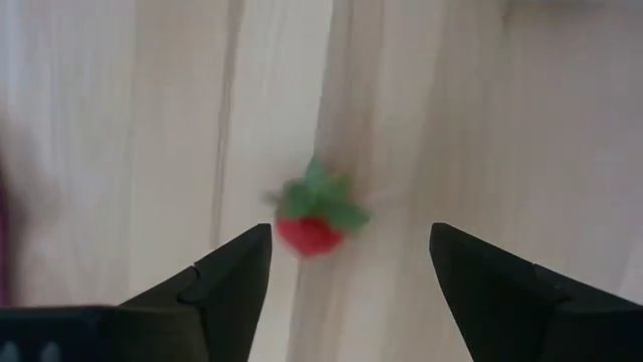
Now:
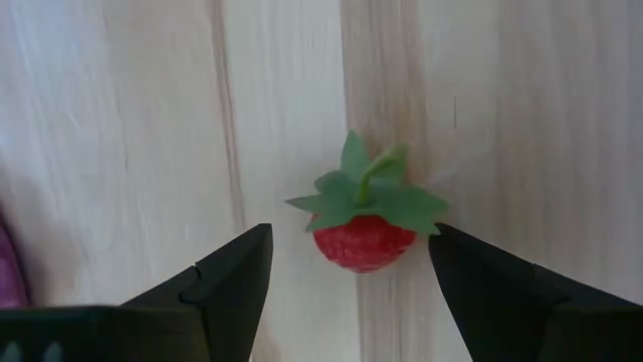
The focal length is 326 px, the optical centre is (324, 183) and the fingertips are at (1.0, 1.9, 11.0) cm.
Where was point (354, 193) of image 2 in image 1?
[309, 199]
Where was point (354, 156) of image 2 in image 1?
[314, 174]
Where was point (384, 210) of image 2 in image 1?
[328, 215]
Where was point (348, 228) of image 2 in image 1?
[302, 223]
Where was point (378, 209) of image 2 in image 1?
[324, 213]
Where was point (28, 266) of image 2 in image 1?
[10, 208]
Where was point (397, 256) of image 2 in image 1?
[332, 248]
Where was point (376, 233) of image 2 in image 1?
[320, 230]
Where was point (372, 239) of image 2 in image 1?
[317, 234]
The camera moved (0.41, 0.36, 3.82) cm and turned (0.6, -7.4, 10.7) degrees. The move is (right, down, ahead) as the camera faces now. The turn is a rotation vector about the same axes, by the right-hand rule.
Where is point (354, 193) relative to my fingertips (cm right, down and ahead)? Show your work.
In image 1: (309, 199)
Lens distortion: small
Corrected for the turn = (309, 199) rotated by (-0.6, 7.4, -10.7) degrees = (355, 201)
Parallax in y = 201 - 193 = 8 px, too small to triangulate
Depth by eye: about 10.7 cm
Right of the camera = (x - centre x) * depth / focal length = (354 - 324) * 10.7 / 326 = 1.0 cm
Down from the camera = (y - centre y) * depth / focal length = (193 - 183) * 10.7 / 326 = 0.3 cm
From the fingertips = (right, down, depth) - fingertips = (1.0, 0.3, 10.7) - (1.0, 1.9, 11.0) = (0.0, -1.6, -0.3) cm
Would the fingertips close on that exact spot? maybe
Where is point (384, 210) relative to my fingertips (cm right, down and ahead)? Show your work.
In image 1: (328, 215)
Lens distortion: small
Corrected for the turn = (328, 215) rotated by (-0.6, 7.4, -10.7) degrees = (376, 214)
Parallax in x = 376 - 384 = -8 px, too small to triangulate
Depth by eye: about 10.3 cm
Right of the camera = (x - centre x) * depth / focal length = (384 - 324) * 10.3 / 326 = 1.9 cm
Down from the camera = (y - centre y) * depth / focal length = (210 - 183) * 10.3 / 326 = 0.9 cm
From the fingertips = (right, down, depth) - fingertips = (1.9, 0.9, 10.3) - (1.0, 1.9, 11.0) = (0.9, -1.0, -0.7) cm
Would the fingertips close on that exact spot? maybe
